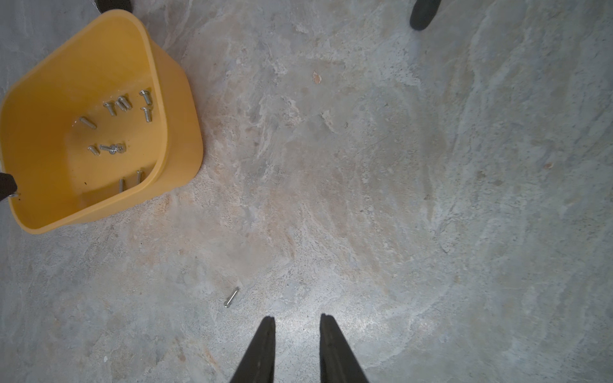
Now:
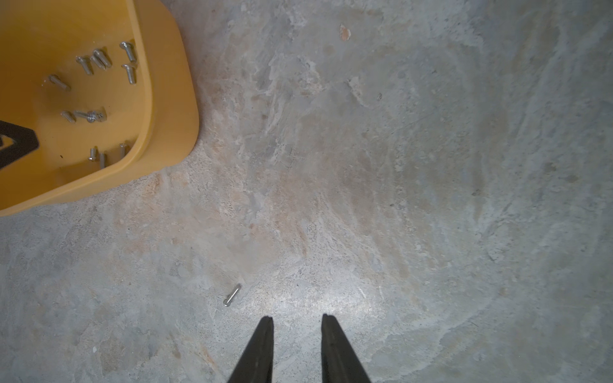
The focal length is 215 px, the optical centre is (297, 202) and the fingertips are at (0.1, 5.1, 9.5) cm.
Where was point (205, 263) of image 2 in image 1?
[207, 270]
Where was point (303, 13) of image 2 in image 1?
[284, 64]
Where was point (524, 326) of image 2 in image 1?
[477, 308]
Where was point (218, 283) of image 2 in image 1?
[219, 287]
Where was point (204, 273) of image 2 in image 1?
[206, 279]
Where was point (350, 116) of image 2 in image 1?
[324, 141]
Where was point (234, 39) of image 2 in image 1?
[231, 84]
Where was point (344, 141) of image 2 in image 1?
[320, 161]
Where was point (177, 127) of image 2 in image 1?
[186, 154]
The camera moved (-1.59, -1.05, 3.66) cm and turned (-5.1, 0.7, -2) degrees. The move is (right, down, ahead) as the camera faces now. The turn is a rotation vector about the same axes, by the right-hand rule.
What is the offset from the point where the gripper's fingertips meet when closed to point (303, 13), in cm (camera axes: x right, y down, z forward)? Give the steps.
In image 1: (284, 64)
Lens distortion: small
With the camera's turn undone = (284, 64) rotated by (5.1, -0.7, 2) degrees = (286, 35)
Shift in y = 35 - 13 = 22 px
Pixels from centre = 35 - 202 = -167 px
Depth = (focal length * move down - pixels from centre * move ahead) / shift = (215 * (-1.05) - (-167) * 3.66) / 22 = (-225.75 - (-611.22)) / 22 = 385.47 / 22 = 17.5 cm
Right of the camera ≈ 0.5 cm
Down from the camera ≈ -14.4 cm
Offset = (right, down, depth) - fingertips = (0.5, -14.4, 17.5) - (0.1, 5.1, 9.5) = (0.4, -19.5, 8.0) cm
Between the fingers? no
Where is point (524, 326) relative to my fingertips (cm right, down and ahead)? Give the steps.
In image 1: (477, 308)
Lens distortion: small
With the camera's turn undone = (477, 308) rotated by (5.1, -0.7, 2) degrees = (462, 290)
Shift in x = 462 - 524 = -62 px
Pixels from centre = 462 - 297 = 165 px
Depth = (focal length * move right - pixels from centre * move ahead) / shift = (215 * (-1.59) - 165 * 3.66) / (-62) = (-341.85 - 603.9) / (-62) = -945.75 / (-62) = 15.3 cm
Right of the camera ≈ 16.3 cm
Down from the camera ≈ 8.2 cm
Offset = (right, down, depth) - fingertips = (16.3, 8.2, 15.3) - (0.1, 5.1, 9.5) = (16.2, 3.1, 5.8) cm
Between the fingers? no
